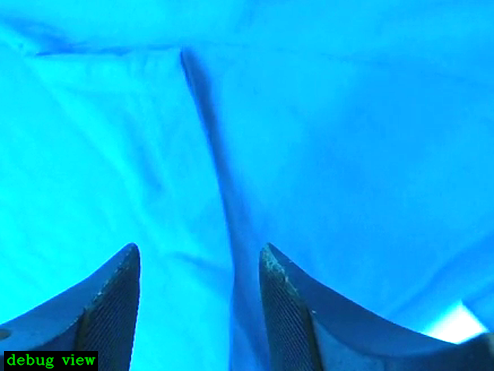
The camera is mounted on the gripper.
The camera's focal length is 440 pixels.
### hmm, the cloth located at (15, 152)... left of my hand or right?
Left.

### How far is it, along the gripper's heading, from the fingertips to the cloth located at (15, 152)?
Roughly 2.7 inches.

